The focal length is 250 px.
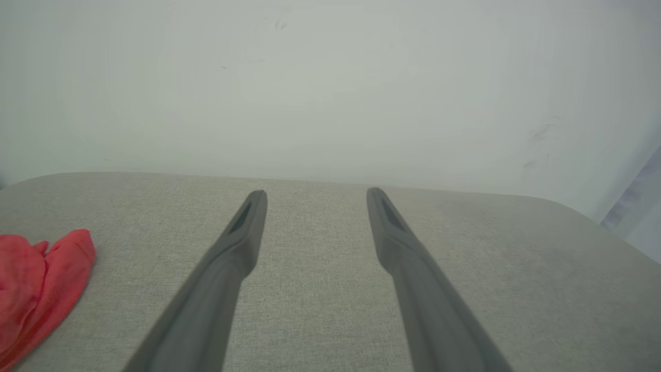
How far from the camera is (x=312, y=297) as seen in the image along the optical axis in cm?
24.2

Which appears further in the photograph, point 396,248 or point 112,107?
point 112,107

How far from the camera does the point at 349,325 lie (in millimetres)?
223

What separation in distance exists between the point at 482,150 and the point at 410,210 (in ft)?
1.362

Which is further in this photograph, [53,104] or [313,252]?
[53,104]

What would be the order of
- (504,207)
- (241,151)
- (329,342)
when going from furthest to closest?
(241,151) > (504,207) > (329,342)

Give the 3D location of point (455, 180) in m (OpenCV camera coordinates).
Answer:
(0.364, 0.008, 0.719)

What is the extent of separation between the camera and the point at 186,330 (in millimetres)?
54

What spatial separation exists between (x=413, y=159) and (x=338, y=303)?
506 mm

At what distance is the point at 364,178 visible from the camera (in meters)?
0.668

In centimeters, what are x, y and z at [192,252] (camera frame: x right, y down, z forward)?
(-14.7, 8.1, 26.9)

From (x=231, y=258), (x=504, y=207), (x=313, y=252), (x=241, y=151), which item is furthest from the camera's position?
(x=241, y=151)

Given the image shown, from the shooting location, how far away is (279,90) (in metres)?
0.540

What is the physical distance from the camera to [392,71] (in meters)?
0.557

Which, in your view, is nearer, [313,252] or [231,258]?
[231,258]

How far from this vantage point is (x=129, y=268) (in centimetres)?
24.0

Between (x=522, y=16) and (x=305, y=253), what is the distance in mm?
697

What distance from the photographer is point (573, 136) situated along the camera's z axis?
2.337 ft

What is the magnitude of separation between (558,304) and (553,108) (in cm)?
61.4

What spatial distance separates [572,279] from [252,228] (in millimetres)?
440

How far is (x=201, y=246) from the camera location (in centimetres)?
27.8

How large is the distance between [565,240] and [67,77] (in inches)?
38.06

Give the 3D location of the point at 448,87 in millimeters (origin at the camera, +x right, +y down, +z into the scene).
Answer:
(283, -215, 592)
